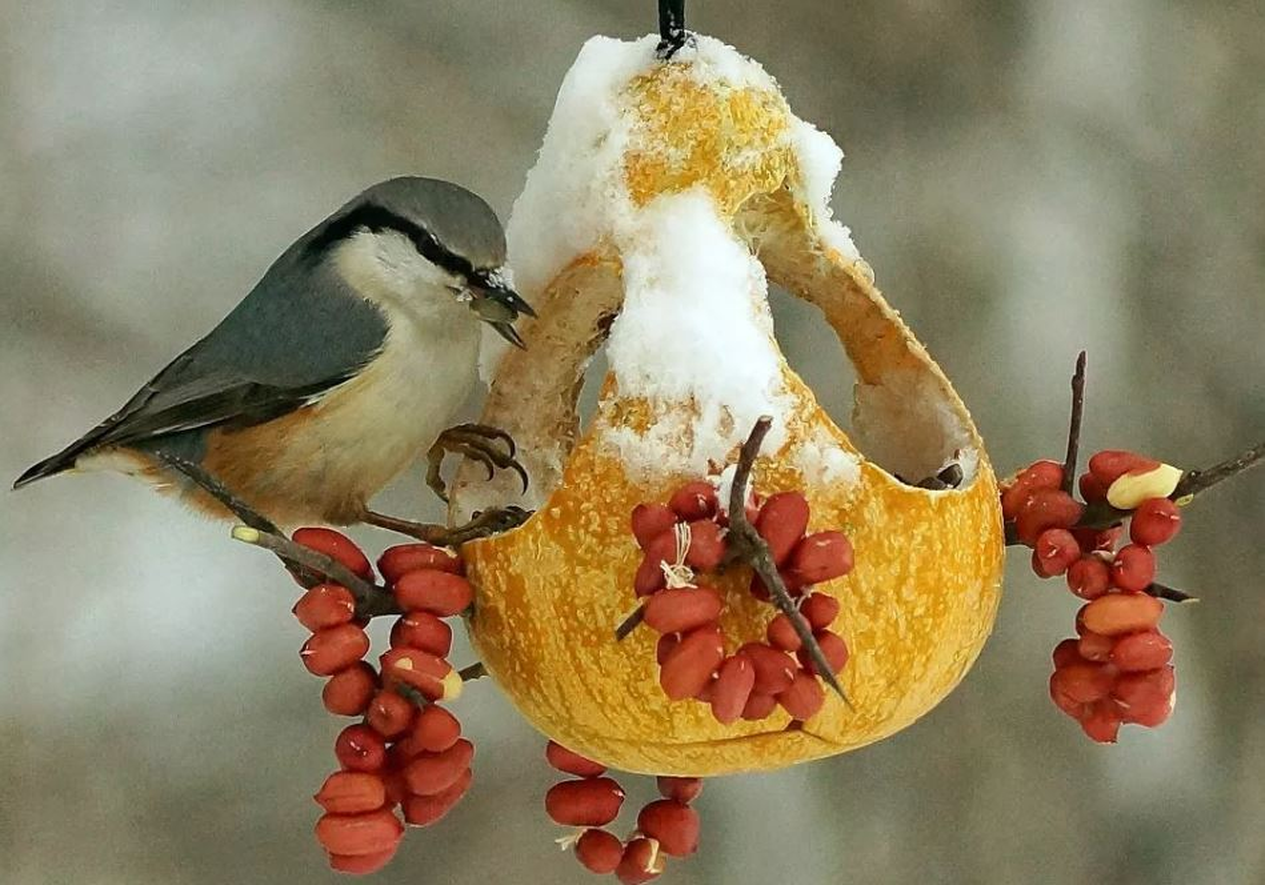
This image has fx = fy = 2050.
From one end to the other, the red peanut kernel at pixel 359,832 is roughly 2 centimetres.
The red peanut kernel at pixel 359,832 has a depth from the camera of 41 centimetres.
Between the red peanut kernel at pixel 359,832 and the bird at pixel 325,368, the distance is 12 centimetres.
